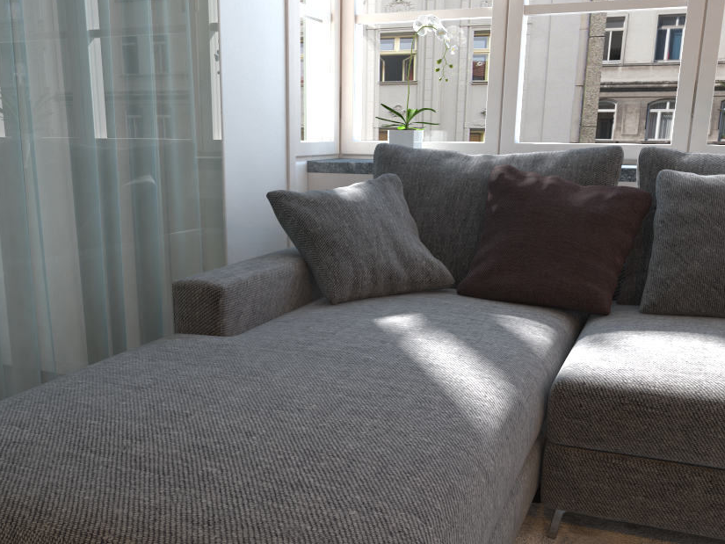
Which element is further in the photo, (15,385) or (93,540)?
(15,385)

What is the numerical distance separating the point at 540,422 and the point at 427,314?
528mm

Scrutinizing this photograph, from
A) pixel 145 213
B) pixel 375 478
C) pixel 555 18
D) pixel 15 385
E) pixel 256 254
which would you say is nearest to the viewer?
pixel 375 478

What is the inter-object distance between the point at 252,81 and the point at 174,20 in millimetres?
466

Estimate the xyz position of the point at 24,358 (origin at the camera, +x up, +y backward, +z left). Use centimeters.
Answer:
(-20, -180, 80)

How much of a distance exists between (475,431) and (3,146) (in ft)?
3.92

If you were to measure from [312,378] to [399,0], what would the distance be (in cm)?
6304

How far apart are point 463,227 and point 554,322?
51 cm

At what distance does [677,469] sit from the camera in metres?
1.63

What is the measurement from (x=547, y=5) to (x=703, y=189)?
114 cm

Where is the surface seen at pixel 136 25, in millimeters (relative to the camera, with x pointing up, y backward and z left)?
(653, -2127, 604)

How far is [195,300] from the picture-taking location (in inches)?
76.9

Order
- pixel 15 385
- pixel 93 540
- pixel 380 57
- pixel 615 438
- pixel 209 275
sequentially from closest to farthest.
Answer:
1. pixel 93 540
2. pixel 615 438
3. pixel 15 385
4. pixel 209 275
5. pixel 380 57

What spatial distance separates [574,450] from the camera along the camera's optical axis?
1705 mm

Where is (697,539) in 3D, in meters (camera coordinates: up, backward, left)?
(-0.62, -1.79, -0.78)

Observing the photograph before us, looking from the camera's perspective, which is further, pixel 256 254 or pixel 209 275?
pixel 256 254

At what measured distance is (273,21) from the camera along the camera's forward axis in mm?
2822

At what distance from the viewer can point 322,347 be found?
1.78 metres

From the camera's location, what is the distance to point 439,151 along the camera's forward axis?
271 cm

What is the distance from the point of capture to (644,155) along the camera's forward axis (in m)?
2.46

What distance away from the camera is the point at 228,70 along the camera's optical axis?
101 inches

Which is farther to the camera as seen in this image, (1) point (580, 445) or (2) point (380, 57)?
(2) point (380, 57)

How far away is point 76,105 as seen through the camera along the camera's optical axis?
1.93m
